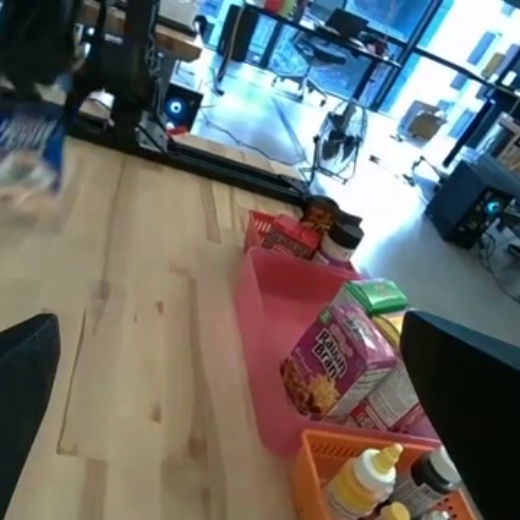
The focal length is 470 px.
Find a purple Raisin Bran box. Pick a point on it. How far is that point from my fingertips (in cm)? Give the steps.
Where the fingertips would meet: at (243, 337), depth ~ 10.9 cm
Purple Raisin Bran box: at (340, 360), depth ~ 43.4 cm
Ahead = object depth - fingertip depth = 43.4 - 10.9 = 32.5 cm
Right of the fingertips ~ 12.1 cm
Down from the fingertips ~ 7.7 cm
Straight-line distance = sqrt(ahead**2 + right**2 + down**2) = sqrt(32.5**2 + 12.1**2 + 7.7**2) = 35.5 cm
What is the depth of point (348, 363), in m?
0.426
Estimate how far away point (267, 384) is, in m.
0.457
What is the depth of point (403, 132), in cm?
501.2
